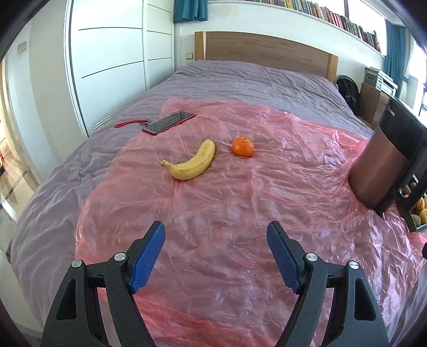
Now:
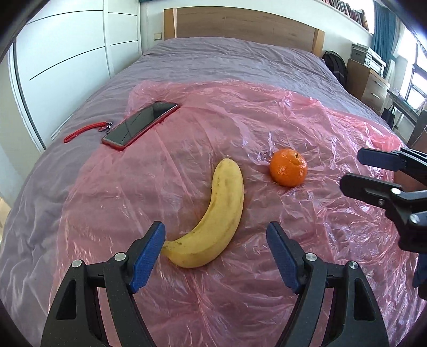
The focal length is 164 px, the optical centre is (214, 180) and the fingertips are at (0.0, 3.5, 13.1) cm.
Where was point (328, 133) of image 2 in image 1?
[287, 134]
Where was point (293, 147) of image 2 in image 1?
[252, 139]
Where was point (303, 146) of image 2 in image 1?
[260, 139]
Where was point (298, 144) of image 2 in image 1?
[256, 138]
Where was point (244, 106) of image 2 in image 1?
[230, 117]
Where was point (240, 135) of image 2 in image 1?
[220, 131]
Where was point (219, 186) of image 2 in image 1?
[200, 149]
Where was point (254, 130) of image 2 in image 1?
[230, 129]
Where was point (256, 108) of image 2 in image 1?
[237, 118]
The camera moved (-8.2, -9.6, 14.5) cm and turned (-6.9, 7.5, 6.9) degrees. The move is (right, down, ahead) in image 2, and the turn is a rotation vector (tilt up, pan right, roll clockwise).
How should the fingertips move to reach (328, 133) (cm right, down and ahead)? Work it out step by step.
Match in image 1: (287, 134)
Lens distortion: too large to triangulate
Depth ≈ 22.6 cm
Right of the camera ≈ 19.8 cm
Down from the camera ≈ -8.0 cm
From the fingertips = (right, down, depth) − fingertips = (19.8, -8.0, 22.6) − (0.0, 3.5, 13.1) = (19.8, -11.5, 9.5) cm
Is that point where the fingertips would close? no
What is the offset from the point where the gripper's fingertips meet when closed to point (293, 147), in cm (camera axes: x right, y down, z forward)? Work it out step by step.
Match in image 1: (252, 139)
Lens distortion: too large to triangulate
Depth ≈ 20.1 cm
Right of the camera ≈ 10.8 cm
Down from the camera ≈ -4.4 cm
From the fingertips = (right, down, depth) − fingertips = (10.8, -4.4, 20.1) − (0.0, 3.5, 13.1) = (10.8, -7.9, 7.0) cm
Is that point where the fingertips would close? no
